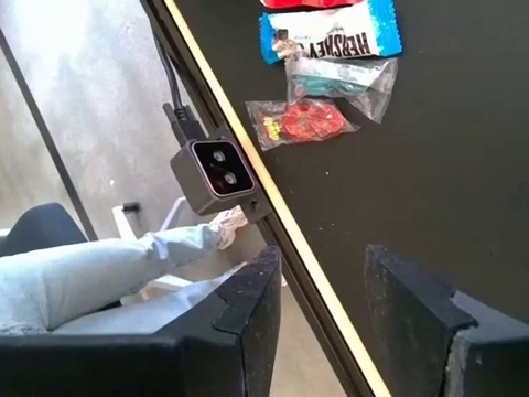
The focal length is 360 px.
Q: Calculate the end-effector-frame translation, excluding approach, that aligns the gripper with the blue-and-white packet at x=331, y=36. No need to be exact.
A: 1 cm to the right and 7 cm up, roughly.
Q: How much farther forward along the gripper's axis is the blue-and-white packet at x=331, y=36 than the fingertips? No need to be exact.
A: That'd be 14 cm.
